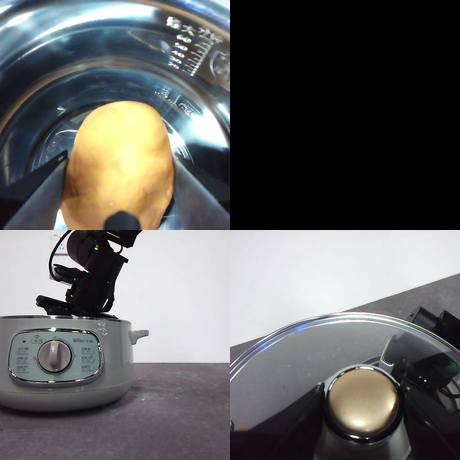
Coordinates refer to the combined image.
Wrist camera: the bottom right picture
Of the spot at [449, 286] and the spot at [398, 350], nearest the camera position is the spot at [398, 350].
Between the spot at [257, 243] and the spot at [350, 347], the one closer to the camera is the spot at [350, 347].
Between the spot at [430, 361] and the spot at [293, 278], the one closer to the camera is the spot at [430, 361].
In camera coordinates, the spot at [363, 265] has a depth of 823 millimeters.
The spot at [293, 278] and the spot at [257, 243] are 147 millimeters apart.
